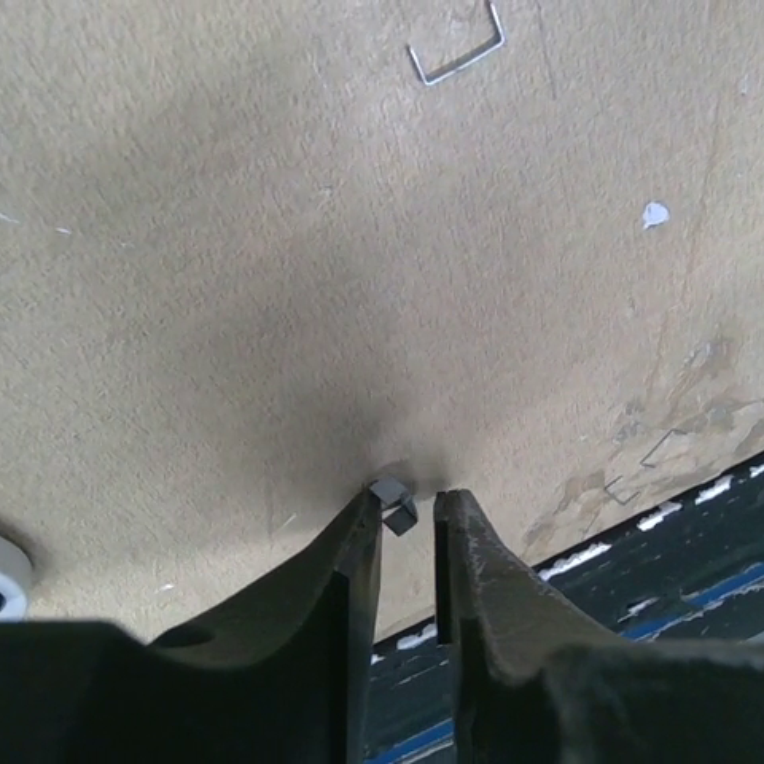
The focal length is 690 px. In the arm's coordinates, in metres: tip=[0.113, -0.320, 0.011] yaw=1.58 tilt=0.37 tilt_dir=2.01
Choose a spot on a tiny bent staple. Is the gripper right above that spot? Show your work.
Tiny bent staple: at (491, 43)
Spot straight below the gripper: (410, 488)
Offset right in the picture ≈ 0.013 m
Offset up in the picture ≈ 0.091 m
Picture right, in the arm's axes = (cos(yaw), sin(yaw)) = (cos(1.58), sin(1.58)) = (-0.009, 1.000)
Picture up, in the arm's axes = (-sin(yaw), cos(yaw)) = (-1.000, -0.009)
Move = offset right · picture right + offset up · picture up = 0.013 · (-0.009, 1.000) + 0.091 · (-1.000, -0.009) = (-0.091, 0.012) m
Target = tip + move = (0.113, -0.320) + (-0.091, 0.012) = (0.022, -0.308) m
Distance to move = √((-0.091)² + 0.012²) = 0.092 m
Lined up (within 0.02 m)? 0.092 ≥ 0.02, so no
